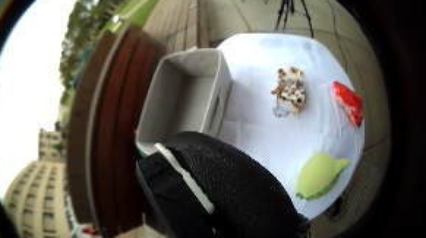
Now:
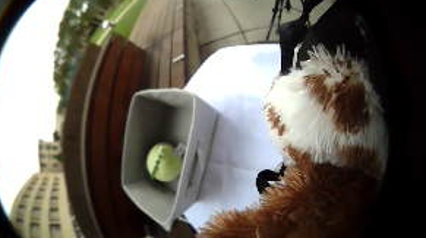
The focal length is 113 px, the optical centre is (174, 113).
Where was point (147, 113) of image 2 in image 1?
[170, 78]
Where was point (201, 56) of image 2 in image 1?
hidden
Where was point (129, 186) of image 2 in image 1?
[144, 143]
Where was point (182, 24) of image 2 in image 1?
[196, 20]
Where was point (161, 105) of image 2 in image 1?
[183, 74]
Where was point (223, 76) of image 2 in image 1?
[236, 54]
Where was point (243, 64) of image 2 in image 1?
[252, 46]
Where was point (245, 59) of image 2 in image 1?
[253, 42]
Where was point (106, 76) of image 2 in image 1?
[121, 60]
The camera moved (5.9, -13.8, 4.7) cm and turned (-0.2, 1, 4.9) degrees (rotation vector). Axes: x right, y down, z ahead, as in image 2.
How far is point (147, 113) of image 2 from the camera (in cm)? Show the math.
Match in image 1: (170, 78)
Lens distortion: small
With the camera's turn undone = (170, 78) rotated by (0.2, -1, -4.9) degrees = (165, 78)
Parallax in y = 78 - 113 = -35 px
Pixels from centre = 78 - 113 = -35 px
Depth = (focal length * move down - pixels from centre * move ahead) / parallax = (113 * (-13.8) - (-35) * 4.7) / (-35) = (-1559.4 - (-164.5)) / (-35) = -1394.9 / (-35) = 39.9 cm
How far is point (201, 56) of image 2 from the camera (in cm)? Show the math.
Match in image 1: hidden, so can't triangulate
Estimated depth ~ 126.9 cm
